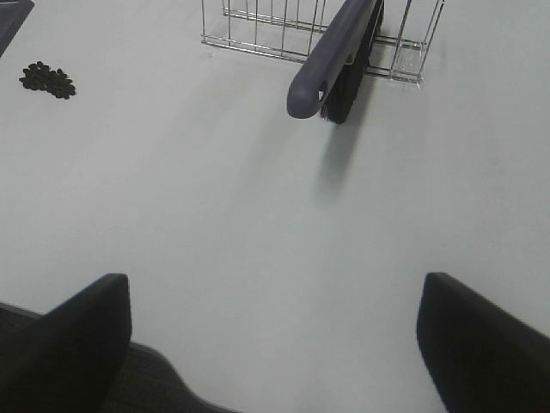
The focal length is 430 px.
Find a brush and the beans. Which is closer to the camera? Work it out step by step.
Brush: at (331, 56), depth ~ 35.7 cm
Beans: at (47, 79), depth ~ 51.7 cm
Compare the depths: 35.7 < 51.7
Closer: brush
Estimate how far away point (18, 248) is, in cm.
38.4
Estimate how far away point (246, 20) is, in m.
0.627
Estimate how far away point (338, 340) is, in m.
0.346
